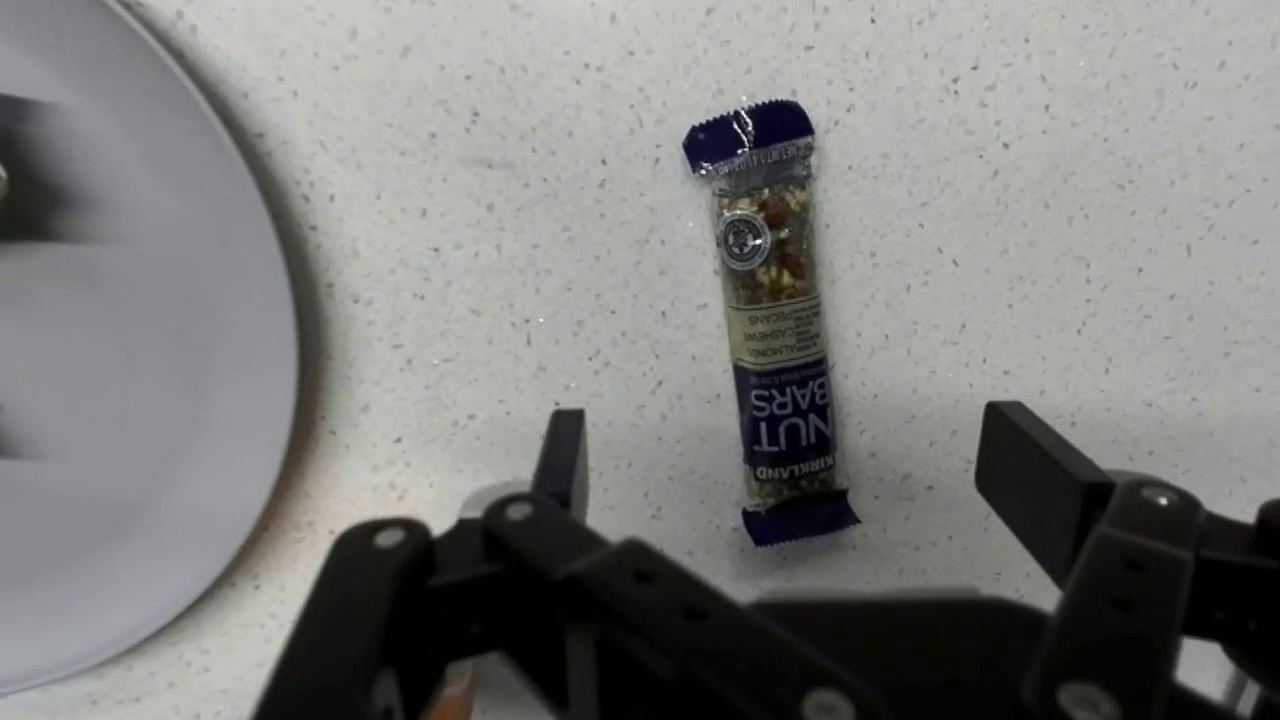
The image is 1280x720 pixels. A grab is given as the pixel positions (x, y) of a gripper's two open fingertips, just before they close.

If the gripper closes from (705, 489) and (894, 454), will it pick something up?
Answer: No

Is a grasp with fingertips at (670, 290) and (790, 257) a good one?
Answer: No

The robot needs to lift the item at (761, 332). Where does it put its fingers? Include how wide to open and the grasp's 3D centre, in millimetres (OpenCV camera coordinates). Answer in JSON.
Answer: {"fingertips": [[699, 345], [842, 316]], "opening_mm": 55, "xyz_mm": [47, -8, 274]}

